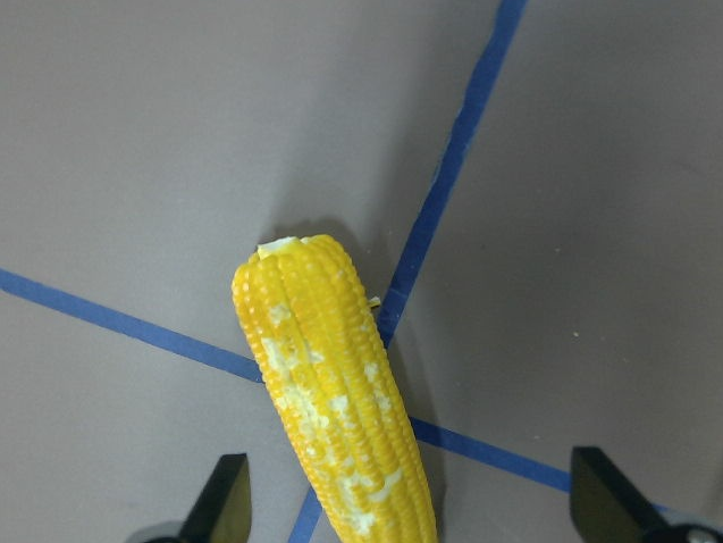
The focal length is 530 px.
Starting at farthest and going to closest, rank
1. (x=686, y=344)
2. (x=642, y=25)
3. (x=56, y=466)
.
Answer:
1. (x=56, y=466)
2. (x=686, y=344)
3. (x=642, y=25)

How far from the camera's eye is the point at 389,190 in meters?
0.23

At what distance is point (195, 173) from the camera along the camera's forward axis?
0.754ft

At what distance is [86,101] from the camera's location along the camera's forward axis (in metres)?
0.23

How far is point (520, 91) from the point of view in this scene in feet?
0.72

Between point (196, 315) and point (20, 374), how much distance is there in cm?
9.2

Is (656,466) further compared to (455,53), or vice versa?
(656,466)

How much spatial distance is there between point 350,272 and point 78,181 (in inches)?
5.11

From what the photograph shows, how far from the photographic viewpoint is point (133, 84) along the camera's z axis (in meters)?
0.22

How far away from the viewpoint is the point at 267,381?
0.673 feet

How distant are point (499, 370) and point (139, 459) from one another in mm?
181

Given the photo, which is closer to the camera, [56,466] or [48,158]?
[48,158]

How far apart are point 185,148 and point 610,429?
0.23m

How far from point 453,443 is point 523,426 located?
0.03 metres

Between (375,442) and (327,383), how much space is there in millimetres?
32

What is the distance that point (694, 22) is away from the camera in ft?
0.69

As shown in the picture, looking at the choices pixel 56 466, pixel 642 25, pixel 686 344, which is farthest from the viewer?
pixel 56 466

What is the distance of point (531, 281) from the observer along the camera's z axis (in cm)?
23.5

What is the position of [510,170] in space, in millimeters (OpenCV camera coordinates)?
(64, -43, 225)

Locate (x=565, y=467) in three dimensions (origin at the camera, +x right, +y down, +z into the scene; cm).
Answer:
(9.8, 9.4, 25.2)

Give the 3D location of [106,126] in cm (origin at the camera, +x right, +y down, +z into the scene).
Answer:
(-11.0, -6.2, 22.7)

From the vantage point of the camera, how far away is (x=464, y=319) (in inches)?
9.43

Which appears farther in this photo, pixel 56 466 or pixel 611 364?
pixel 56 466
